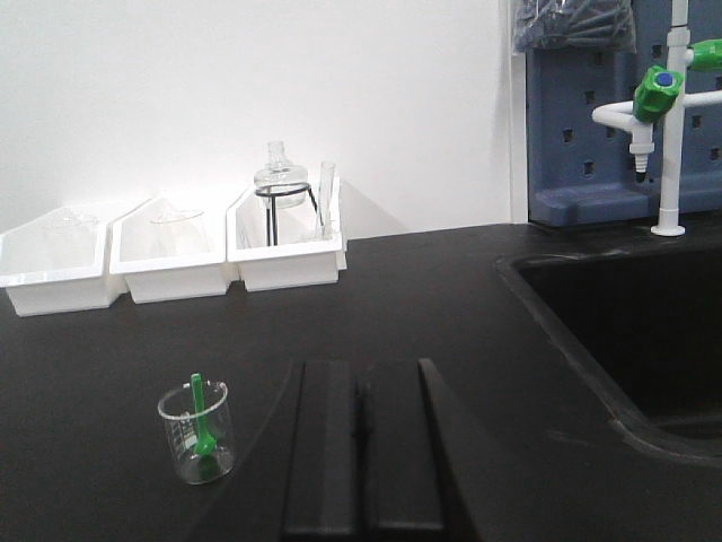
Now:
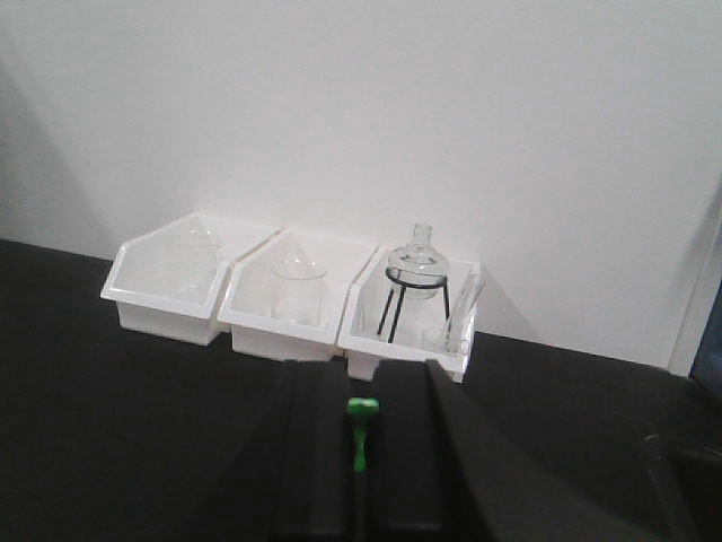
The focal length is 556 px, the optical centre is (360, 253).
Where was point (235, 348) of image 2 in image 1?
[137, 300]
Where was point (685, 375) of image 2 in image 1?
[525, 221]
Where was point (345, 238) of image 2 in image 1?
[216, 189]
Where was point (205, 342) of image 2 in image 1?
[106, 303]
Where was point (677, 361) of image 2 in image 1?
[516, 213]
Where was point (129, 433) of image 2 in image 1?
[50, 374]
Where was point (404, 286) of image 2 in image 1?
[273, 196]
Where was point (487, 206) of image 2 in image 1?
[330, 124]
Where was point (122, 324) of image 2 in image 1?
[18, 313]
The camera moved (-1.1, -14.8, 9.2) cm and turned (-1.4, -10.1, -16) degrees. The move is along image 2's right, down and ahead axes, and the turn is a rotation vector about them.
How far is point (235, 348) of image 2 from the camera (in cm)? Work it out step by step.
Same point in image 1: (137, 300)
Lens distortion: small
Corrected for the turn = (137, 300) rotated by (1.4, 10.1, 16) degrees = (241, 238)
Parallax in y = 238 − 348 = -110 px
Pixels from centre = 238 − 253 = -15 px
Depth = (focal length × move down − pixels from centre × move ahead) ÷ parallax = (556 × (-14.8) − (-15) × 9.2) ÷ (-110) = (-8228.8 − (-138)) ÷ (-110) = -8090.8 ÷ (-110) = 73.6 cm
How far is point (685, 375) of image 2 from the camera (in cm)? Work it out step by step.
Same point in image 1: (525, 221)
Lens distortion: small
Corrected for the turn = (525, 221) rotated by (1.4, 10.1, 16) degrees = (642, 269)
Parallax in y = 269 − 375 = -106 px
Pixels from centre = 269 − 253 = 16 px
Depth = (focal length × move down − pixels from centre × move ahead) ÷ parallax = (556 × (-14.8) − 16 × 9.2) ÷ (-106) = (-8228.8 − 147.2) ÷ (-106) = -8376 ÷ (-106) = 79.0 cm
